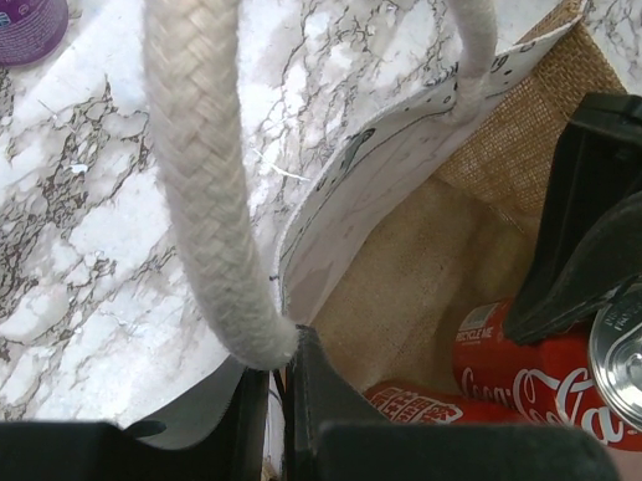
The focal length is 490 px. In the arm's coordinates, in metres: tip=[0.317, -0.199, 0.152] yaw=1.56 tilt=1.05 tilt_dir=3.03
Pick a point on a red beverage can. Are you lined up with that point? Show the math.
Red beverage can: pixel (615, 379)
Where the gripper would land if lowered vertically: (249, 347)
Gap right in the picture: about 0.106 m
Gap up in the picture: about -0.014 m
Picture right, in the arm's axes = (cos(yaw), sin(yaw)) = (cos(1.56), sin(1.56)) = (0.011, 1.000)
Picture up, in the arm's axes = (-sin(yaw), cos(yaw)) = (-1.000, 0.011)
Move = gap right * picture right + gap up * picture up = 0.106 * (0.011, 1.000) + (-0.014) * (-1.000, 0.011) = (0.015, 0.106) m
New position = tip + move = (0.317, -0.199) + (0.015, 0.106) = (0.332, -0.093) m
Distance to move = sqrt(0.015^2 + 0.106^2) = 0.107 m
Lined up (within 0.02 m)? 0.107 >= 0.02, so no
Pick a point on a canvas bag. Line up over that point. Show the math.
Canvas bag: pixel (441, 133)
Where the gripper would land if lowered vertically: (249, 347)
Gap right in the picture: about 0.067 m
Gap up in the picture: about 0.082 m
Picture right, in the arm's axes = (cos(yaw), sin(yaw)) = (cos(1.56), sin(1.56)) = (0.011, 1.000)
Picture up, in the arm's axes = (-sin(yaw), cos(yaw)) = (-1.000, 0.011)
Move = gap right * picture right + gap up * picture up = 0.067 * (0.011, 1.000) + 0.082 * (-1.000, 0.011) = (-0.081, 0.068) m
New position = tip + move = (0.317, -0.199) + (-0.081, 0.068) = (0.236, -0.131) m
Distance to move = sqrt((-0.081)^2 + 0.068^2) = 0.106 m
Lined up already (within 0.02 m)? 0.106 >= 0.02, so no
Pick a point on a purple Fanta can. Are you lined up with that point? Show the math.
Purple Fanta can: pixel (5, 19)
Where the gripper would land if lowered vertically: (249, 347)
Gap right in the picture: about -0.123 m
Gap up in the picture: about 0.157 m
Picture right, in the arm's axes = (cos(yaw), sin(yaw)) = (cos(1.56), sin(1.56)) = (0.011, 1.000)
Picture up, in the arm's axes = (-sin(yaw), cos(yaw)) = (-1.000, 0.011)
Move = gap right * picture right + gap up * picture up = -0.123 * (0.011, 1.000) + 0.157 * (-1.000, 0.011) = (-0.158, -0.121) m
New position = tip + move = (0.317, -0.199) + (-0.158, -0.121) = (0.159, -0.320) m
Distance to move = sqrt((-0.158)^2 + (-0.121)^2) = 0.199 m
Lined up (within 0.02 m)? 0.199 >= 0.02, so no
